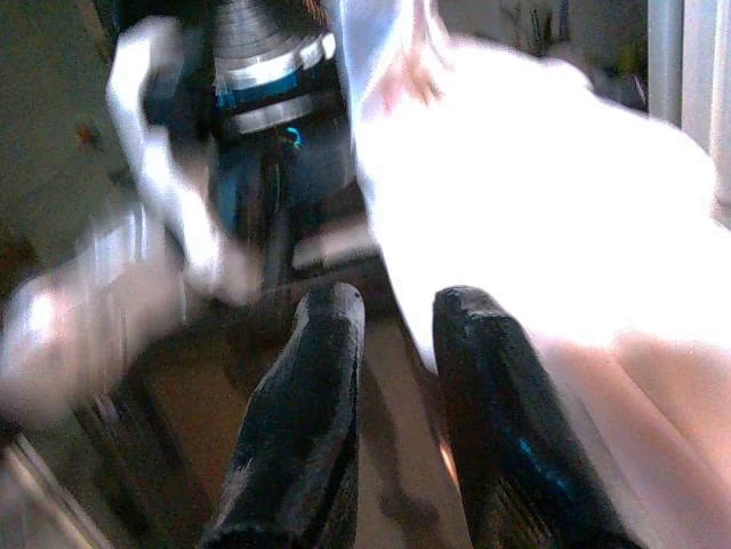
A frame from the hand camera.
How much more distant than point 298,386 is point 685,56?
It's 249 millimetres deeper.
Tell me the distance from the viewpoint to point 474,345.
It's 72 millimetres away.
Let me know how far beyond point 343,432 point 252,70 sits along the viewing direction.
Close to 726 millimetres.
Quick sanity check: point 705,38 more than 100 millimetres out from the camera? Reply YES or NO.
YES
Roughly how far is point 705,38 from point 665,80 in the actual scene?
My estimate is 38 millimetres.
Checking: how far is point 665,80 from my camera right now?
About 334 millimetres.
